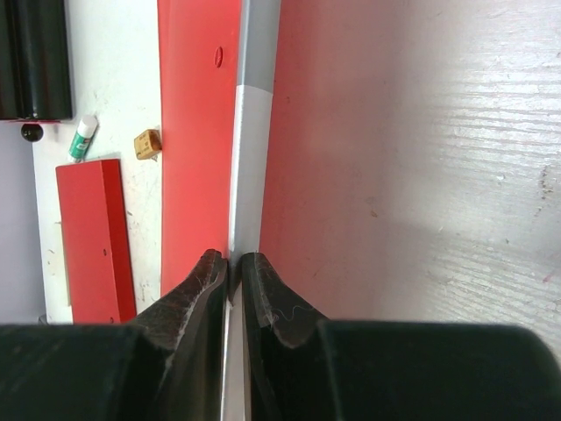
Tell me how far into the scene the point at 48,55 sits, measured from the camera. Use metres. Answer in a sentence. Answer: The distance from the camera to the point at 48,55 is 0.462 m.
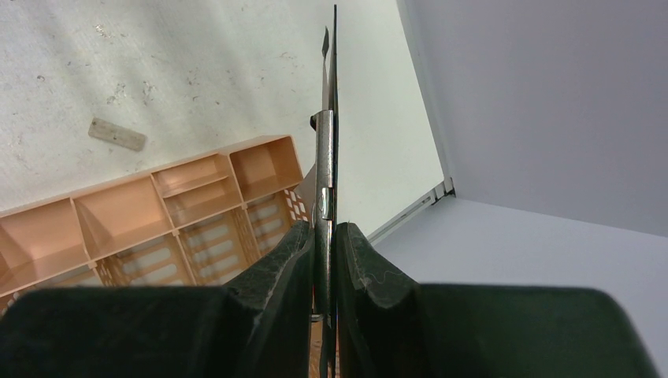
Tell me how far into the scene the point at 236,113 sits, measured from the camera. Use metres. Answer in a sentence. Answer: The distance from the camera to the point at 236,113 is 0.474 m.
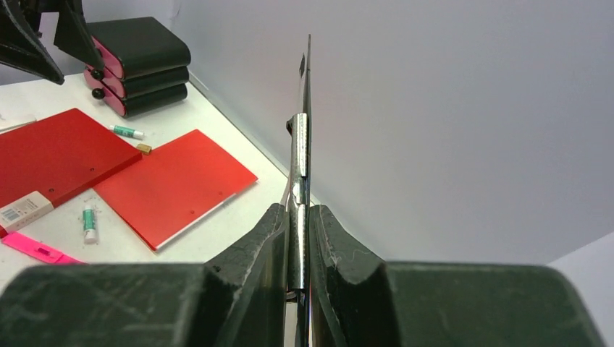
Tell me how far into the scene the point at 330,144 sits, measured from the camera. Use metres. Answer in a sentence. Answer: The distance from the camera to the point at 330,144 is 0.813 m.
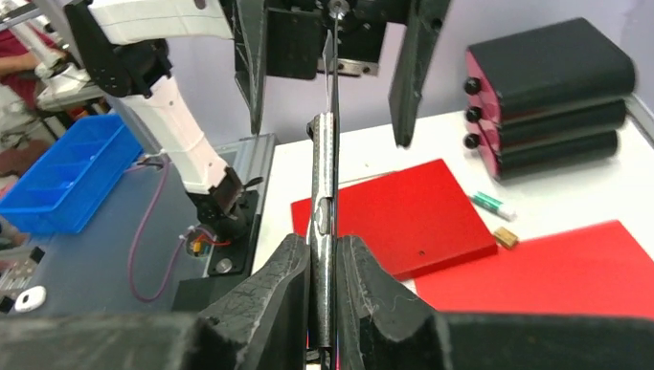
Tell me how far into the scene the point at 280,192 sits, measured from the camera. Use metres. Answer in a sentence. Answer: The distance from the camera to the point at 280,192 is 0.857 m.
